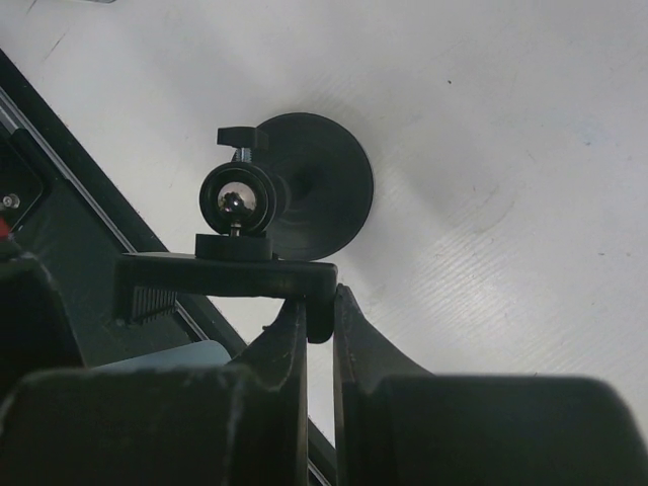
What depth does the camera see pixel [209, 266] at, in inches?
5.0
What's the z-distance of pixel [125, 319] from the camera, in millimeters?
131
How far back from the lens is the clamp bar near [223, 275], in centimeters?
12.7
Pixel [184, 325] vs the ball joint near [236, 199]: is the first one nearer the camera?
nope
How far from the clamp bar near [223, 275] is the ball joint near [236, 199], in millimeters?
28
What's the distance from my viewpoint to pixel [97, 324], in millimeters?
372
